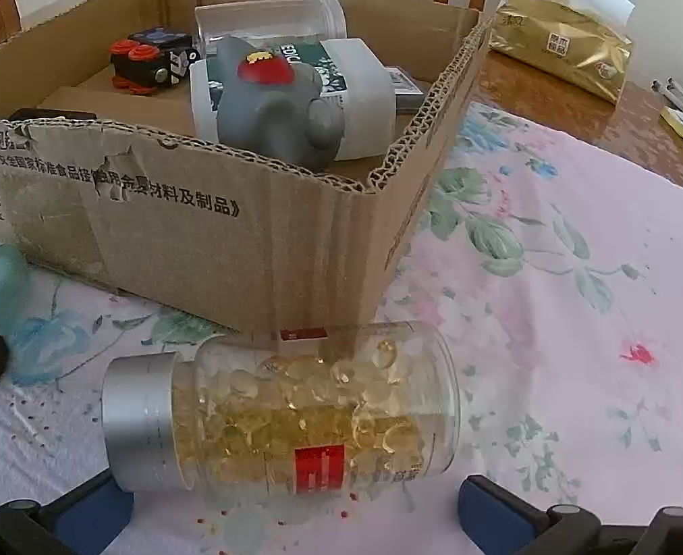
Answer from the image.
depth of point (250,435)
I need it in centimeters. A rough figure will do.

It's 12 cm away.

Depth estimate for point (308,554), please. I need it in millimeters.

Close to 129 mm.

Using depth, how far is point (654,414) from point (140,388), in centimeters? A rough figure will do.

Around 19 cm.

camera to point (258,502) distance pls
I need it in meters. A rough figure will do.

Roughly 0.14 m from the viewpoint.

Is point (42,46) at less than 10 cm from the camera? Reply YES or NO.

NO.

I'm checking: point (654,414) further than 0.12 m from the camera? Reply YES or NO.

YES.

